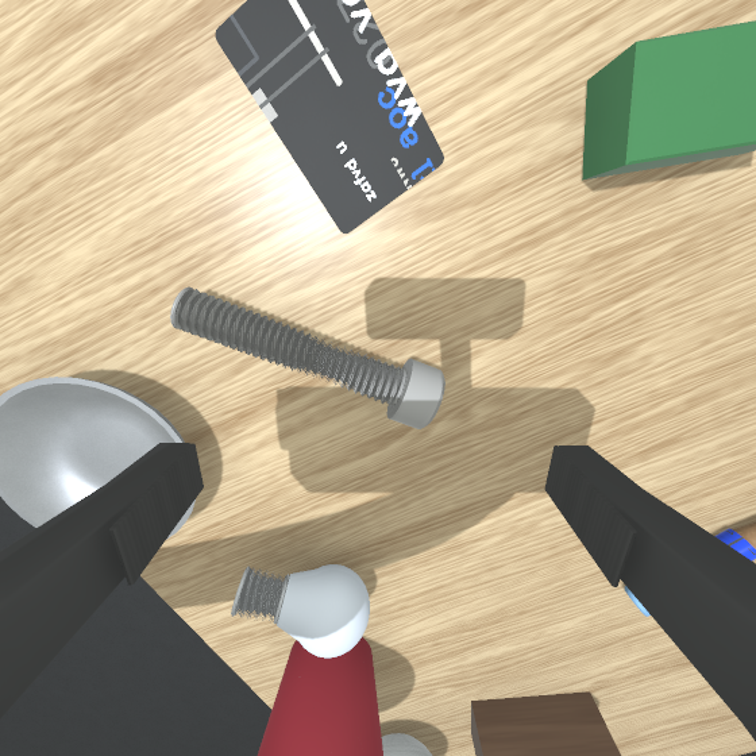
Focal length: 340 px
Using the gripper's own axes, the move from the fingertips to the block @ (540,726) is 12.4 centimetres right, 27.5 centimetres down and 6.1 centimetres forward.
Using the gripper's own axes, the move from the fingertips to the cup @ (326,706) is 2.9 centimetres left, 18.4 centimetres down and 3.0 centimetres forward.
Using the gripper's own axes, the move from the fingertips to the bulb @ (309,606) is 3.6 centimetres left, 12.2 centimetres down and 4.4 centimetres forward.
Using the gripper's own axes, the move from the fingertips to the card @ (332,100) is 1.7 centimetres left, 11.8 centimetres up and 8.0 centimetres forward.
Using the gripper's own axes, the move from the fingertips to the bolt @ (286,346) is 3.9 centimetres left, 2.2 centimetres up and 5.7 centimetres forward.
Using the gripper's own axes, the move from the fingertips to the block @ (672,101) is 10.2 centimetres right, 10.9 centimetres up and 5.3 centimetres forward.
Only counting the approach direction, the bowl @ (72,443) is forward of the fingertip plane by 7.4 centimetres.
Measured from the fingertips, pixel (307,39) is 16.1 centimetres away.
